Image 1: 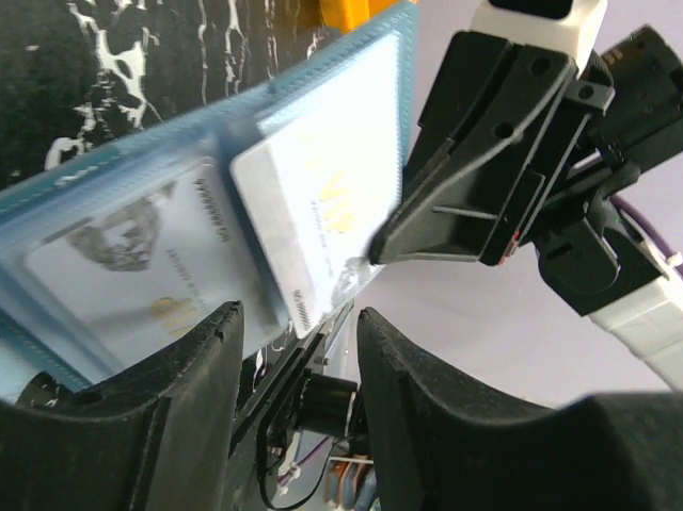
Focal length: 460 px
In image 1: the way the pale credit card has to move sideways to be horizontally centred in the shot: right.
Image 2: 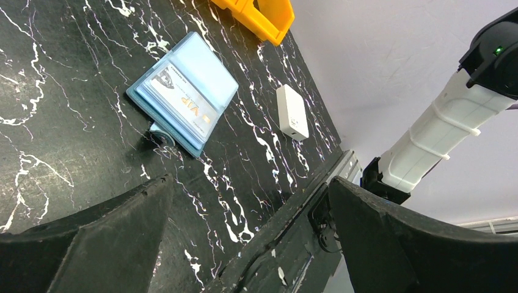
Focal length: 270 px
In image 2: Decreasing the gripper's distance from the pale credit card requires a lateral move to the left.
